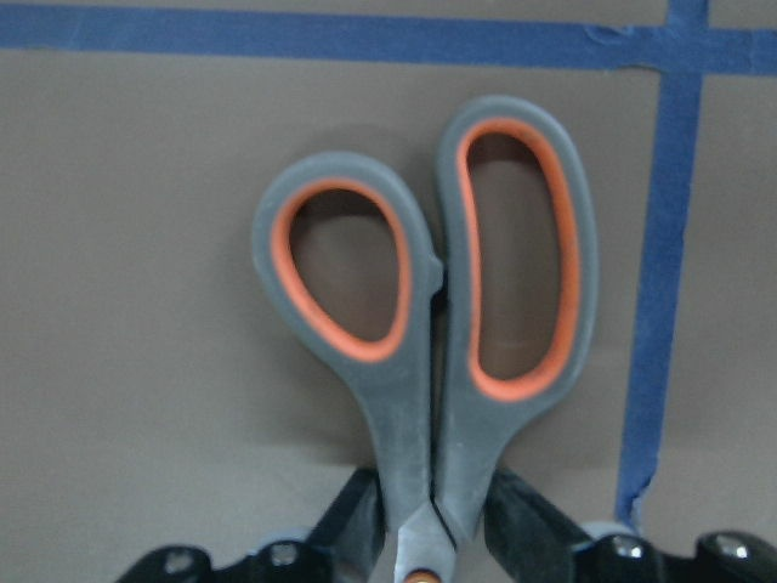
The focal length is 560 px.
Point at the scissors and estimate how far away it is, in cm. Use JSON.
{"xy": [432, 516], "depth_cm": 13.9}
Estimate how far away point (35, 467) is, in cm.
15.0
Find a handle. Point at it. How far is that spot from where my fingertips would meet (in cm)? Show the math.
Where the fingertips would meet: at (432, 496), depth ≈ 16.0 cm
Handle: at (487, 407), depth ≈ 13.4 cm
Forward = object depth − fingertip depth = 13.4 − 16.0 = -2.6 cm
Right of the fingertips ≈ 1.1 cm
Down from the fingertips ≈ -3.1 cm
Distance = √(forward² + right² + down²) = √((-2.6)² + 1.1² + (-3.1)²) = 4.2 cm
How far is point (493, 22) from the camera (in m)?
0.129
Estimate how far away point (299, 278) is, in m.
0.137
